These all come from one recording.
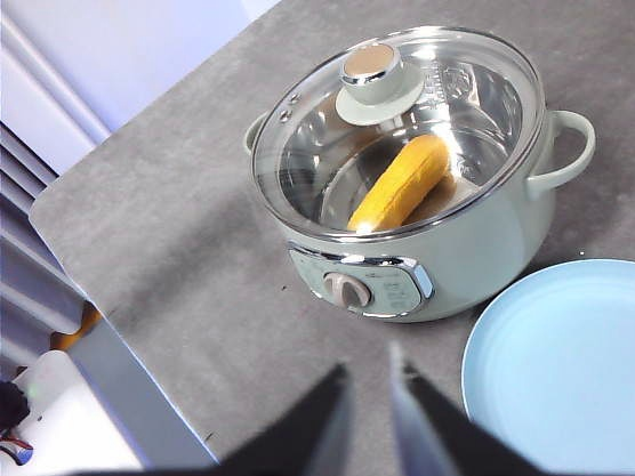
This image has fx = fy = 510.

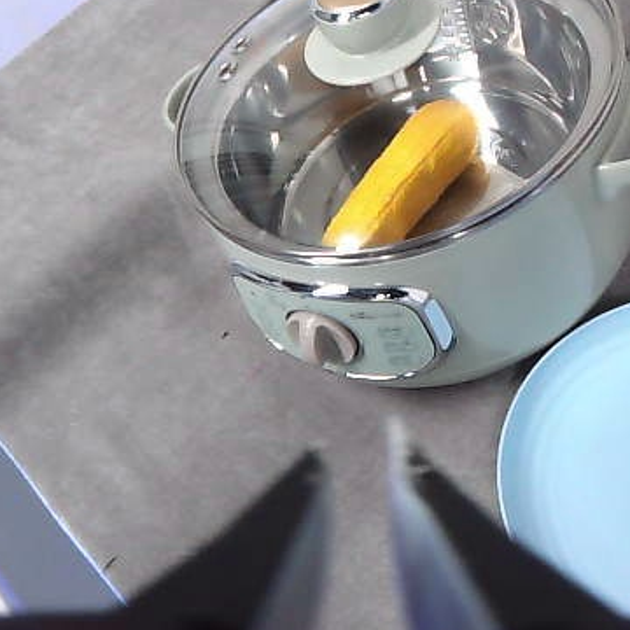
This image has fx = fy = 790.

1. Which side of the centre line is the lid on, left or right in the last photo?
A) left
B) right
B
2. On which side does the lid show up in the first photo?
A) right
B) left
A
